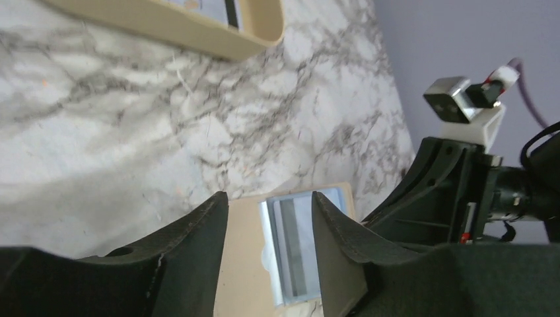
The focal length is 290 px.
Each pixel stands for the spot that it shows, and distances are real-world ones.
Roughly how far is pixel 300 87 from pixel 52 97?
0.24 meters

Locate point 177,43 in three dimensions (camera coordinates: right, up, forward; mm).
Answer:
(-78, 88, 211)

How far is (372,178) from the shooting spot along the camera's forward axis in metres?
0.46

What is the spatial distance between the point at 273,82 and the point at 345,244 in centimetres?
24.7

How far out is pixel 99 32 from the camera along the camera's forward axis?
0.17 meters

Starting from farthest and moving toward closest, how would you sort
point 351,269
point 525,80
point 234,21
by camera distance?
point 525,80, point 234,21, point 351,269

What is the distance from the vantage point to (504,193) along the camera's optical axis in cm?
26.3

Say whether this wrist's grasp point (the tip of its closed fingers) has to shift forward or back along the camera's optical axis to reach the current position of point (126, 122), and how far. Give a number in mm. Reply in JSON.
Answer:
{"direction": "forward", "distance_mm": 27}

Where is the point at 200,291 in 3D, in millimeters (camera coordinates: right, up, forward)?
(-27, -43, 93)

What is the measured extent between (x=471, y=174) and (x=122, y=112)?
28.3 cm

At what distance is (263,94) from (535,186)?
0.28 m

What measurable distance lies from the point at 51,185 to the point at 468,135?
319 mm

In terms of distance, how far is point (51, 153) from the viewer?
0.14m

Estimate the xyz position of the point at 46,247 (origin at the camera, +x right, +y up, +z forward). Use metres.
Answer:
(-0.114, -0.041, 0.137)

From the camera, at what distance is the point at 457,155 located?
247 mm

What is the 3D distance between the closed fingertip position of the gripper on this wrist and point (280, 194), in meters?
0.13

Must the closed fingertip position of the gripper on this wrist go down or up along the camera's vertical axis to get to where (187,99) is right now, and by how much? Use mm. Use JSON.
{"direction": "up", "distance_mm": 66}

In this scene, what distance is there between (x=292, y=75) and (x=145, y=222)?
22.9cm

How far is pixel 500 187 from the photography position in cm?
26.2

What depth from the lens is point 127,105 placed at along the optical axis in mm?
178

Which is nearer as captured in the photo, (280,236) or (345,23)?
(280,236)

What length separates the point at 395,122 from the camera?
0.61m

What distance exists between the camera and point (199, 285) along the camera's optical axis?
0.306 feet

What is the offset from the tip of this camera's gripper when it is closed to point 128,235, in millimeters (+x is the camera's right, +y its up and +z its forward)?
(-83, -24, 17)

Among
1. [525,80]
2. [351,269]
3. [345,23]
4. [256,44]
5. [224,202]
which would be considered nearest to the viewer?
[351,269]

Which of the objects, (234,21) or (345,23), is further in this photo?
(345,23)

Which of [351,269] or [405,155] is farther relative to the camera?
[405,155]
